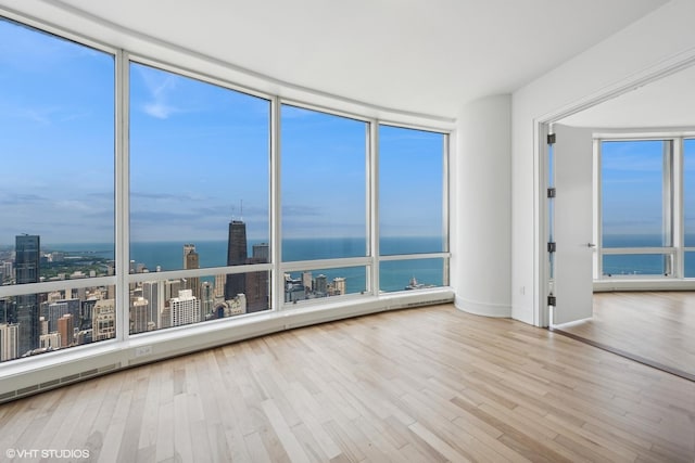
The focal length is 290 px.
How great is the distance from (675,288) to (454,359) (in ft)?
18.7

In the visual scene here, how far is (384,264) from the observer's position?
4.62 metres

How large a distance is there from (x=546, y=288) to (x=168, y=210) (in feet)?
14.8

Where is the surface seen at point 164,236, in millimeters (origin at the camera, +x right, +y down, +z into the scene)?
(-1925, 57, 3053)

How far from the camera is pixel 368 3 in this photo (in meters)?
2.29

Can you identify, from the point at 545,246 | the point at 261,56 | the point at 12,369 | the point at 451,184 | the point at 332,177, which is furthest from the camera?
the point at 451,184

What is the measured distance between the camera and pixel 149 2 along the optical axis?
2.28 m

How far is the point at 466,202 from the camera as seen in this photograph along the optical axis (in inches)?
170

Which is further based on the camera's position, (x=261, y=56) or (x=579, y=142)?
(x=579, y=142)

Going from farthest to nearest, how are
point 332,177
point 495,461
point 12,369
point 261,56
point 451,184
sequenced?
point 451,184 > point 332,177 > point 261,56 > point 12,369 > point 495,461

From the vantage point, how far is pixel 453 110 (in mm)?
4453

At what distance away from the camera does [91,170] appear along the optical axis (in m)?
2.65

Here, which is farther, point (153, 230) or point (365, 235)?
point (365, 235)

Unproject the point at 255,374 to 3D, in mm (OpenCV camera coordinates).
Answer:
(-791, 1236, 2502)

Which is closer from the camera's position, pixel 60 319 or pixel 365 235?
pixel 60 319

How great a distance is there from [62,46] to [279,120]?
2032 mm

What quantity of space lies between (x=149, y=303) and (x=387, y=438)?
8.51 feet

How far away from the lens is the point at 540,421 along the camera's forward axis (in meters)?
1.83

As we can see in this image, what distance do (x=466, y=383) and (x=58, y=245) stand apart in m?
3.61

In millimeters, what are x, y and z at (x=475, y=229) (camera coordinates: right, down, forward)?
(1841, -31, 4188)

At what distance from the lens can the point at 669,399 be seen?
80.9 inches

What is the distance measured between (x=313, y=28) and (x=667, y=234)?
282 inches

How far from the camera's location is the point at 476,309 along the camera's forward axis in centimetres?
418
